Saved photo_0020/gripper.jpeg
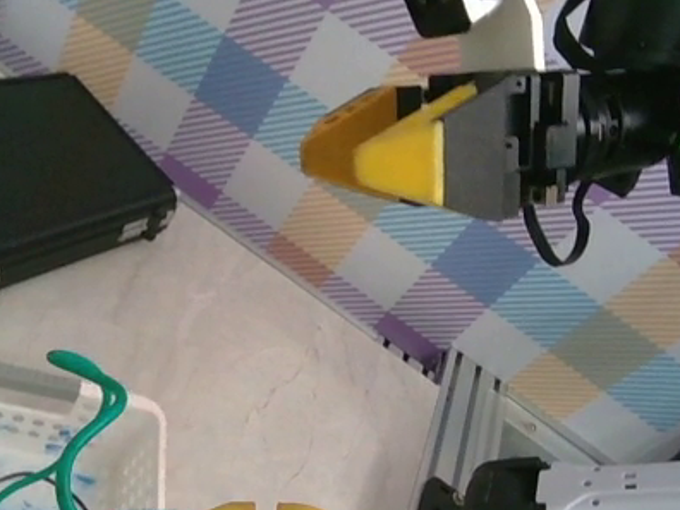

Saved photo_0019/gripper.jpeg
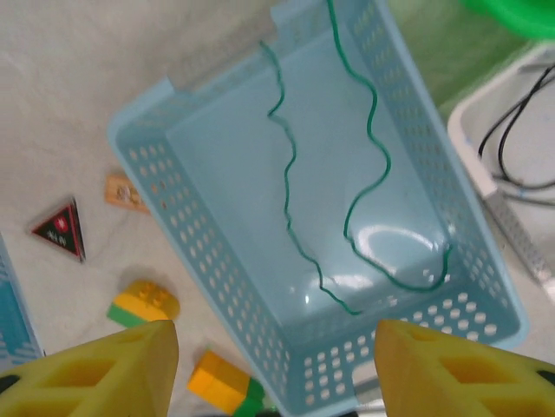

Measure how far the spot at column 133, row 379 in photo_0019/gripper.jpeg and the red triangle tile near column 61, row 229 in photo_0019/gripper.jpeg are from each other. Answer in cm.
around 34.5 cm
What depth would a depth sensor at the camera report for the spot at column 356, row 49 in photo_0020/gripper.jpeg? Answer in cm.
around 73.0 cm
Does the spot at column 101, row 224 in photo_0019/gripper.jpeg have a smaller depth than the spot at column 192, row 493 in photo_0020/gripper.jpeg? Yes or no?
yes
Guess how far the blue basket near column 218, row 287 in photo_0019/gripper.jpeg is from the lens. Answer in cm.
around 28.5 cm
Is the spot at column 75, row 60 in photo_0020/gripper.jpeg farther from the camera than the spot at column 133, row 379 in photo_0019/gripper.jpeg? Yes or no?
yes
